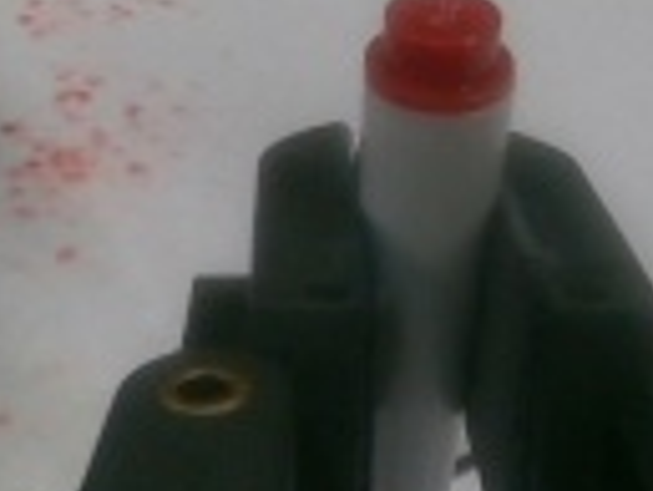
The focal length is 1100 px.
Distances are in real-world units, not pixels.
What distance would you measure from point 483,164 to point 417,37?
0.46 inches

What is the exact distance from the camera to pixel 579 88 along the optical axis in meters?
0.29

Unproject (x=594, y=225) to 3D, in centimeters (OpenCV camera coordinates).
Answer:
(2.1, -0.2, 8.5)

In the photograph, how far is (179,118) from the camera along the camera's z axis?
0.28 m

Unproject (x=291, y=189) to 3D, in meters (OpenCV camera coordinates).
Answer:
(-0.003, -0.005, 0.091)

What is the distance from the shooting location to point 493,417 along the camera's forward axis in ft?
0.29

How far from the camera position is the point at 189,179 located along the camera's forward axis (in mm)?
258

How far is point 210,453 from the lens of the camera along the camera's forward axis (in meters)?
0.07

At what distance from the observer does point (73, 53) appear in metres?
0.30

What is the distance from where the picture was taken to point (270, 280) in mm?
79

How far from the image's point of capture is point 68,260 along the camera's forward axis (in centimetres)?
23.6

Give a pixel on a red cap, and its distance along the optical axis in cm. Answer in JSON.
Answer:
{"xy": [442, 53], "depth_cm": 7.9}
